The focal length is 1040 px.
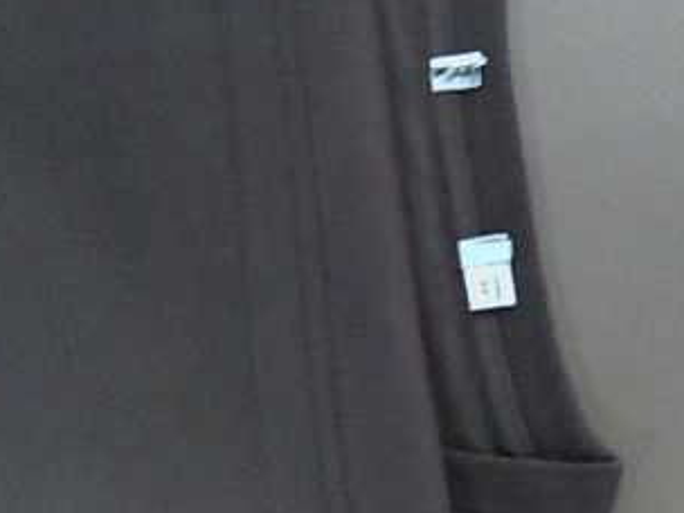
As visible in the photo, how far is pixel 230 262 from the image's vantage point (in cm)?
28.8

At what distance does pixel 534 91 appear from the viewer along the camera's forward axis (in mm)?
275

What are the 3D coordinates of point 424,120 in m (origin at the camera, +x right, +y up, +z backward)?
(0.022, 0.036, -0.279)

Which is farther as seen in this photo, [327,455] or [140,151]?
[140,151]

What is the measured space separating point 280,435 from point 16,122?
117 millimetres

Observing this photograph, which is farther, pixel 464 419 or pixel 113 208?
pixel 113 208

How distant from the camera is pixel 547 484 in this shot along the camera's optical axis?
0.258 meters

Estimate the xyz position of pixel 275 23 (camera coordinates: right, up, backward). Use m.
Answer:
(-0.018, 0.063, -0.290)

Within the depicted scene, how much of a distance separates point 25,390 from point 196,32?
4.32 inches

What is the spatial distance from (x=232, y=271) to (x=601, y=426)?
0.352 feet

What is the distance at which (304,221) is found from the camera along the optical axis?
0.929 ft

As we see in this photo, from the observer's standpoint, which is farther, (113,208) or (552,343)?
(113,208)

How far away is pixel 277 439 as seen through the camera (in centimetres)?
27.9

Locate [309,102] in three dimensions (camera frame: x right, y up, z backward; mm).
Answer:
(-8, 41, -285)

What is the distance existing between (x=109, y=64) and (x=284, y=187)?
6.2 centimetres

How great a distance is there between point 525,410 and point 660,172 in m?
0.071

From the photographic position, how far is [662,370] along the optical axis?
0.259 meters

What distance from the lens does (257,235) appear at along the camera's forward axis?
0.940 feet

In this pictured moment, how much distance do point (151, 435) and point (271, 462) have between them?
34mm

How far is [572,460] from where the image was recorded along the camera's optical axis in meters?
0.260

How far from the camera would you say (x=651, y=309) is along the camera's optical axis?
0.261 metres
